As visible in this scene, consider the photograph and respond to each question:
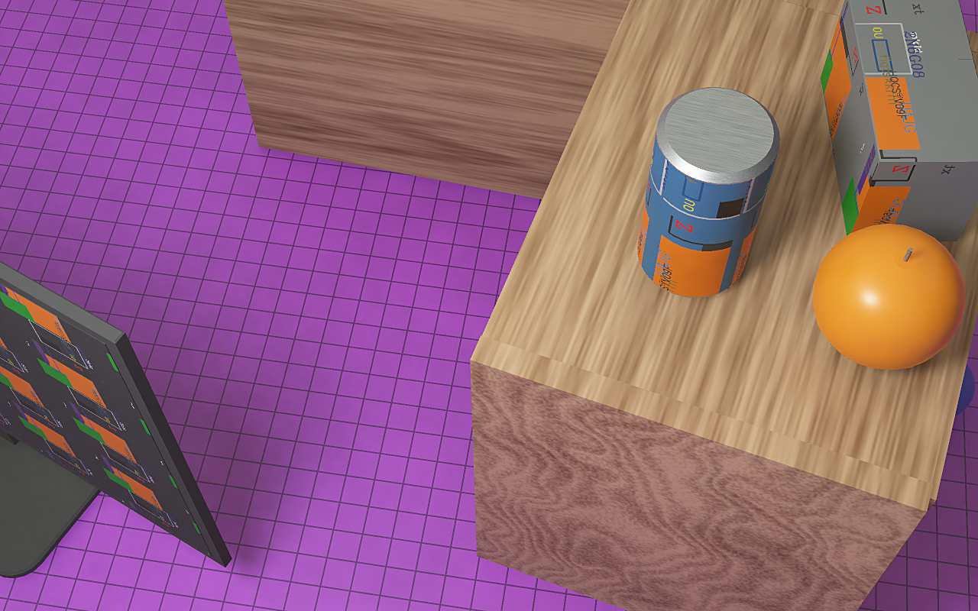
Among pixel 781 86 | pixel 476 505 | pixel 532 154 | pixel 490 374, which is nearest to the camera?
pixel 490 374

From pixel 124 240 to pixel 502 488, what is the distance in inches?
19.02

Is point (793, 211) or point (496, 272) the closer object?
point (793, 211)

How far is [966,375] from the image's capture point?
107.4cm

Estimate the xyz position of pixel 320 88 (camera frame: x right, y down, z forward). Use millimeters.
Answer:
(-147, -189, 1165)

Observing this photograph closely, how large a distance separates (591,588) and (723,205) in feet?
1.336

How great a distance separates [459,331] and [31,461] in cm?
36.9

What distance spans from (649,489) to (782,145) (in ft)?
0.780

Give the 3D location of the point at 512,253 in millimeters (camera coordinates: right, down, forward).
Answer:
(21, -46, 1199)

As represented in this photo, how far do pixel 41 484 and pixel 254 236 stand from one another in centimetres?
28.9

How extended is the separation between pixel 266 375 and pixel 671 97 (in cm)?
44.7

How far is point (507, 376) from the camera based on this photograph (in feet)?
2.555

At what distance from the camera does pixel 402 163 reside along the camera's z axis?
1.229m

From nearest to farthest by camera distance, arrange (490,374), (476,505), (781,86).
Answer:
(490,374) < (781,86) < (476,505)

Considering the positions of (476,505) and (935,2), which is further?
(476,505)

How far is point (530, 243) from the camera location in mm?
822

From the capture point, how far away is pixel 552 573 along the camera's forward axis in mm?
1021

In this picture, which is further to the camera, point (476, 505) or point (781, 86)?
point (476, 505)

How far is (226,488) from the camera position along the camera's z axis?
3.550 feet

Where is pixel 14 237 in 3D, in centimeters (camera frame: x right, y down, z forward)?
(-43.1, -6.1, 121.1)

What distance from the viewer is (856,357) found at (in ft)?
2.441

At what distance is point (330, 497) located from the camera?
42.42 inches

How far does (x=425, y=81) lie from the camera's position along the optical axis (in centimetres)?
112.3
